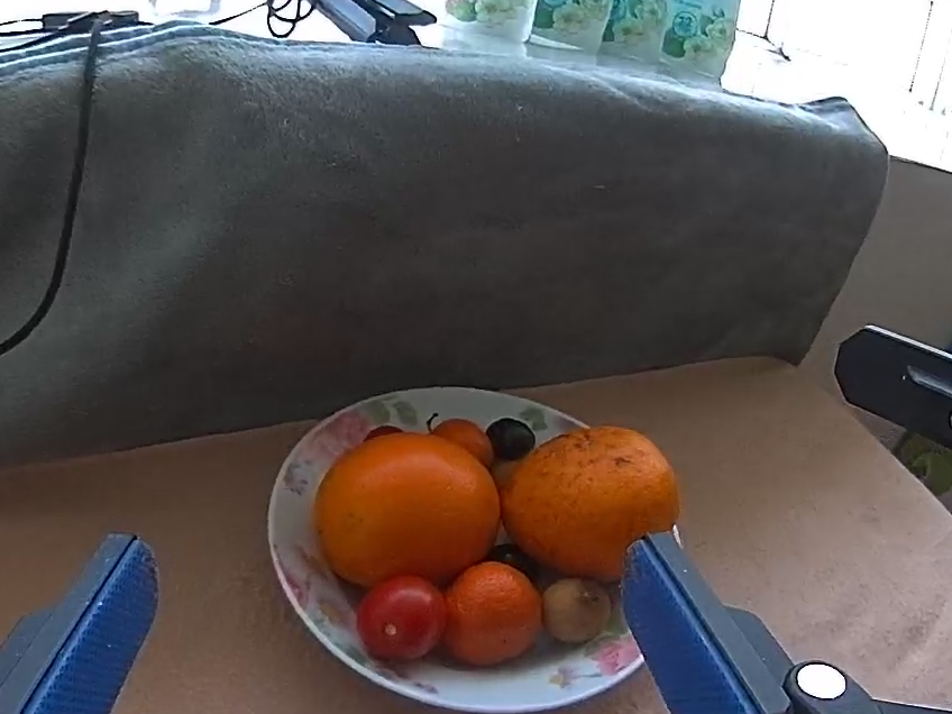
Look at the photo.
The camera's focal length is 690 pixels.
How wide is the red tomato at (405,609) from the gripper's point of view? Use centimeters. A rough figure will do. I'd say 3 centimeters.
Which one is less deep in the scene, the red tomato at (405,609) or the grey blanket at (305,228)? The red tomato.
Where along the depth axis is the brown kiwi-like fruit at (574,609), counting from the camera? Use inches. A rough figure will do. Maybe 10 inches.
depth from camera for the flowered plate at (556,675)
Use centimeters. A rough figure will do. It's about 23 centimeters away.
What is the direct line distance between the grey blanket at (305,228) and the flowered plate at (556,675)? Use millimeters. About 197 millimeters apart.
